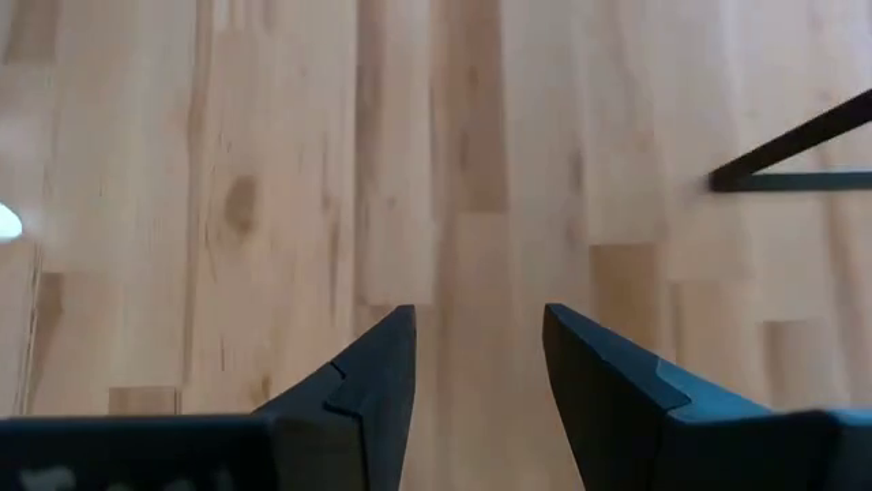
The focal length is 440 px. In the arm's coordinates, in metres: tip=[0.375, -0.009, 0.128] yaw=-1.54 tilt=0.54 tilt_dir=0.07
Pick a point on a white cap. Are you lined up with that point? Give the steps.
White cap: pixel (10, 222)
Spot straight below the gripper: (470, 324)
Error right in the image: about -0.257 m
Error up in the image: about 0.053 m
Image right, in the arm's axes = (cos(yaw), sin(yaw)) = (cos(-1.54), sin(-1.54)) = (0.031, -1.000)
Image up, in the arm's axes = (-sin(yaw), cos(yaw)) = (1.000, 0.031)
Move = error right * image right + error up * image up = -0.257 * (0.031, -1.000) + 0.053 * (1.000, 0.031) = (0.045, 0.259) m
Goal = tip + move = (0.375, -0.009) + (0.045, 0.259) = (0.420, 0.250) m
Distance to move = sqrt(0.045^2 + 0.259^2) = 0.263 m
Lined up (within 0.02 m)? 0.263 >= 0.02, so no
